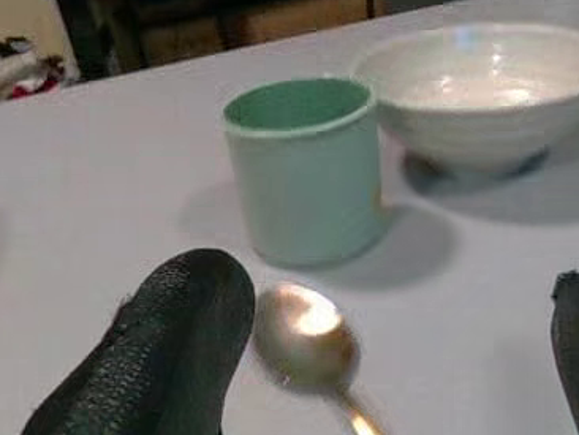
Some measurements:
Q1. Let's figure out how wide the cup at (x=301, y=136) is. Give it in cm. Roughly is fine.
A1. About 7 centimetres

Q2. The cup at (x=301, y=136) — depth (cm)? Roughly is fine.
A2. About 28 centimetres

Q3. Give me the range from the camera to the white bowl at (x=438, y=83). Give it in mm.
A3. About 449 millimetres

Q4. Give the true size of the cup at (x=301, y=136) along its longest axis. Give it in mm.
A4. About 104 millimetres

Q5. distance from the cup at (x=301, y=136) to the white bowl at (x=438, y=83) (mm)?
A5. About 200 millimetres

